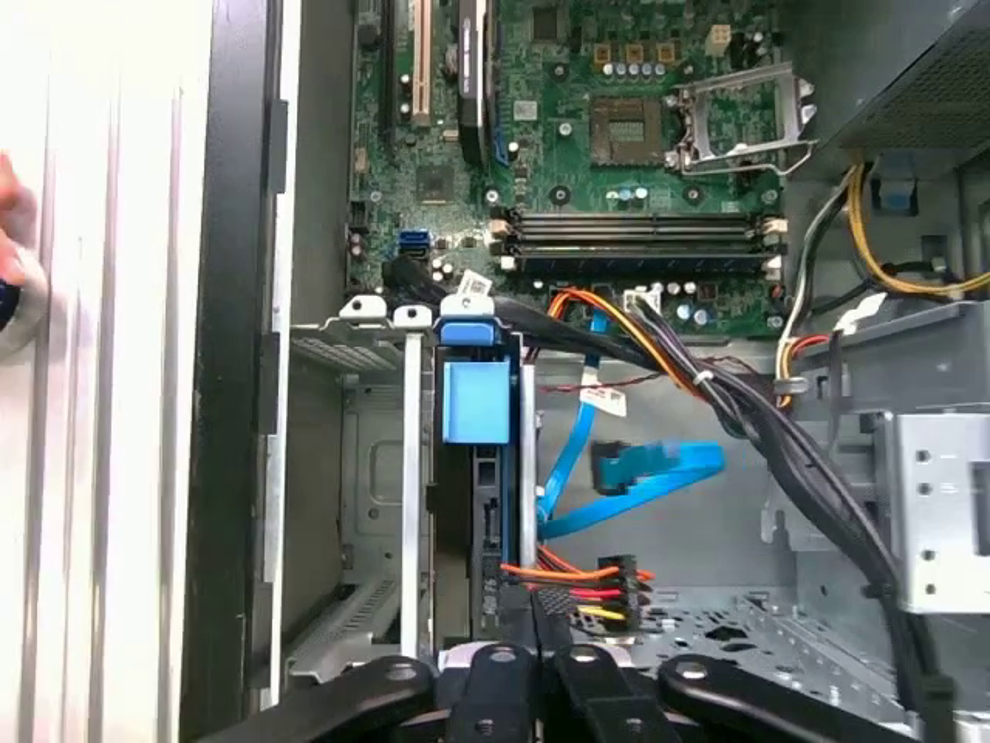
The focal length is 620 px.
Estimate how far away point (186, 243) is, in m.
0.356
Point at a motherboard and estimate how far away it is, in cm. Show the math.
Location: (520, 132)
Endpoints: (351, 170), (778, 170)
Size in the image = 778 - 351 = 427 px
Physical size ≈ 23.3 cm
Depth = focal length × physical size / size in the image = 620 × 23.3 / 427 = 33.8 cm
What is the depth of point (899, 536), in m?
0.183
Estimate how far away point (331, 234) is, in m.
0.297
